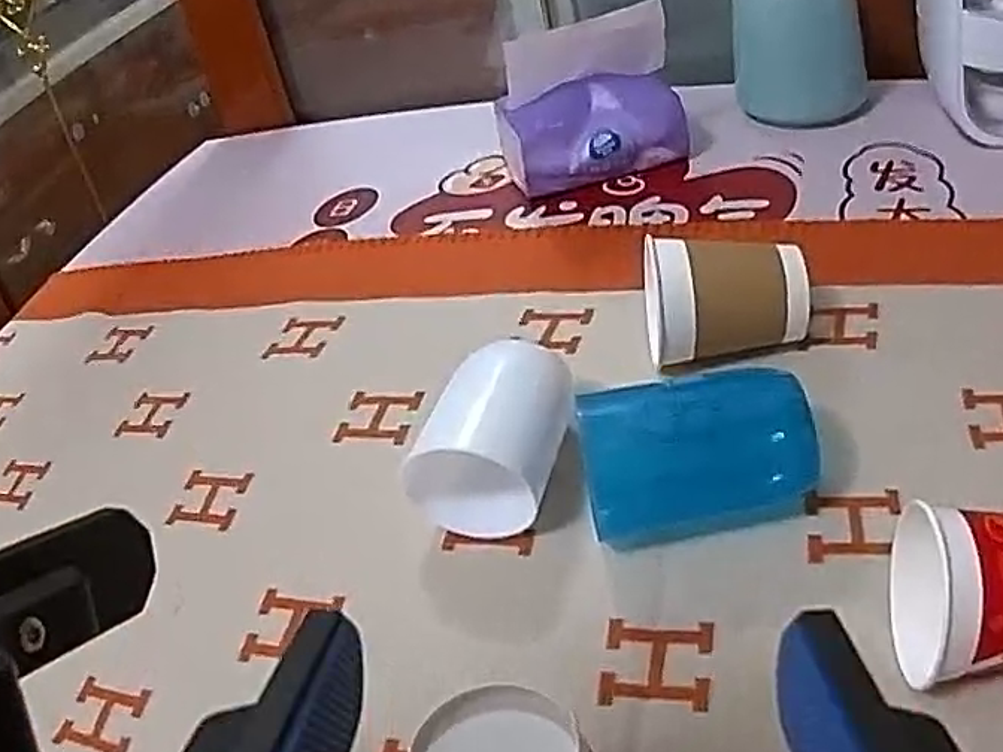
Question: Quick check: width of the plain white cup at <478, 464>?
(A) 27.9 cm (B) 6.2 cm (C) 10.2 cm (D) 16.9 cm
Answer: B

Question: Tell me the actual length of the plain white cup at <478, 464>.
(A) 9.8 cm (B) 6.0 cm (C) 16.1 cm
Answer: A

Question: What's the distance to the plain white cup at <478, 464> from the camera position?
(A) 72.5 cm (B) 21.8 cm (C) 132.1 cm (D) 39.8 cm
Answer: D

